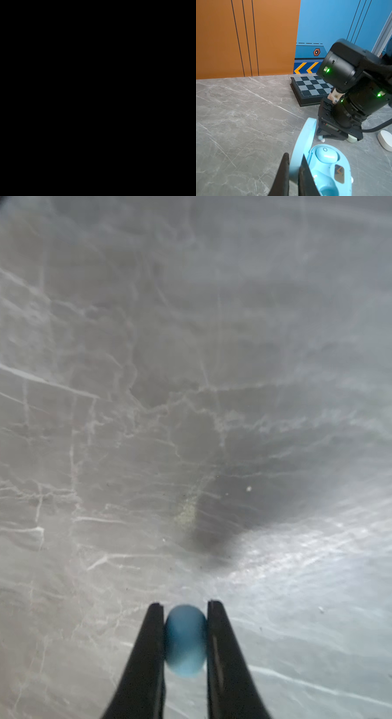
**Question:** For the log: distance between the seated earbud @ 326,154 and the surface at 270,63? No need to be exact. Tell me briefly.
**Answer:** I get 56 centimetres.

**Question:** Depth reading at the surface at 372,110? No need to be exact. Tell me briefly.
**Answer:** Around 19 centimetres.

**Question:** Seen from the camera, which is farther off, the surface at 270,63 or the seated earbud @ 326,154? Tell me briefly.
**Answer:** The surface at 270,63 is more distant.

